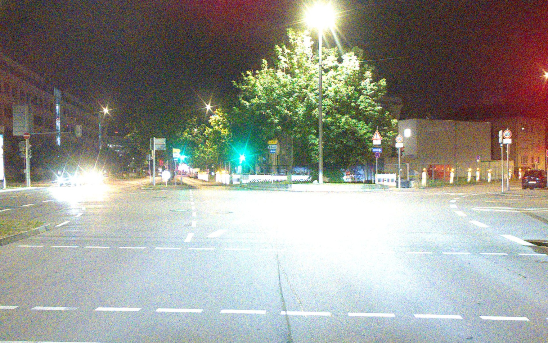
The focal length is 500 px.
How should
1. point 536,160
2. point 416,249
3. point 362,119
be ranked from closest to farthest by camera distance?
1. point 416,249
2. point 362,119
3. point 536,160

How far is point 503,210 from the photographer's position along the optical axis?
17.3 meters

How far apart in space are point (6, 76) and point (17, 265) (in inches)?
3283

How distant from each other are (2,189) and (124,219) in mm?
28515

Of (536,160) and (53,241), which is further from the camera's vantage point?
(536,160)

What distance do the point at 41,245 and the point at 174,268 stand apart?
13.0ft

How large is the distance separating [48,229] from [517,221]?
1271 centimetres

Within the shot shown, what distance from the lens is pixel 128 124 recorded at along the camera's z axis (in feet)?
195

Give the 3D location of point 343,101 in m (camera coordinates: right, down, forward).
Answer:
(5.95, -5.73, 42.66)

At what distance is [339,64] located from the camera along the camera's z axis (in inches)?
1666

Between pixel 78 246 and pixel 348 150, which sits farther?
pixel 348 150

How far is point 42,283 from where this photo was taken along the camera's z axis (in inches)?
272

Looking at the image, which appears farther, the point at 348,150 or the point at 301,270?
the point at 348,150

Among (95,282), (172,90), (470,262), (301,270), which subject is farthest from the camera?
(172,90)

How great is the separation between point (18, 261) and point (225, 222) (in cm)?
692

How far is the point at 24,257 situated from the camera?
8911mm

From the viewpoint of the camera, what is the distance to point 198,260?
8.52 metres

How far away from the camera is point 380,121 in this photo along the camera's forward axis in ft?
147

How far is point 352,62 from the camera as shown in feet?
137

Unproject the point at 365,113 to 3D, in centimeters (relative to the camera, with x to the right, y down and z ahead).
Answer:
(781, -466, 4241)

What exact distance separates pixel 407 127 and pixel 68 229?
66327 millimetres

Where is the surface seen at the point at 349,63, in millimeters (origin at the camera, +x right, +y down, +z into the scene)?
(6330, -8678, 41956)

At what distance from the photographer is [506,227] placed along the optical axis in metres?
12.9
